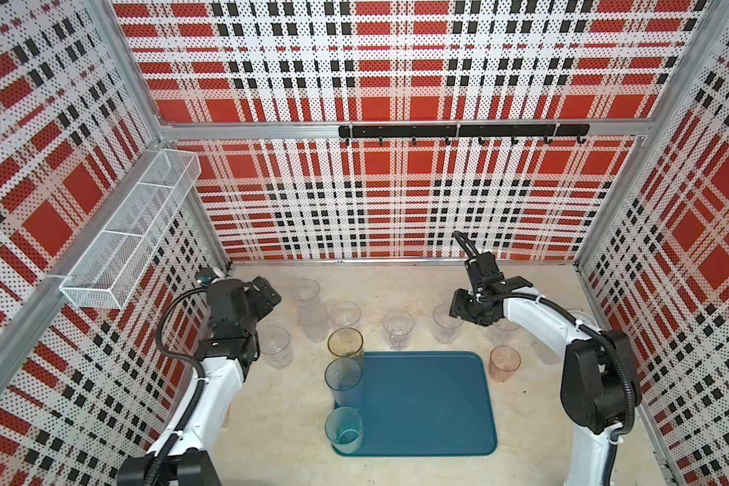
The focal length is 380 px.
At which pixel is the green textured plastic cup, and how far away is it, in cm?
(344, 428), 87.1 cm
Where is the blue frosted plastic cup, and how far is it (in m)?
(344, 375), 0.893 m
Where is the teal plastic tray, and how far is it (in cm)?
(444, 405), 91.6 cm
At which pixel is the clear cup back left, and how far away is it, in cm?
(305, 290), 112.0 cm
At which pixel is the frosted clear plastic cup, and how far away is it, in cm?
(312, 316), 99.0 cm
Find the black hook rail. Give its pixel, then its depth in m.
(413, 132), 0.897 m
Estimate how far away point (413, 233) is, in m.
1.233
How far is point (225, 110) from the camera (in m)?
0.885
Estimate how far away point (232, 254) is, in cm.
125.4
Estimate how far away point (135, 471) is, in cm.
40.8
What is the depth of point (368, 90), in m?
0.860
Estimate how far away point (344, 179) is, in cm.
105.4
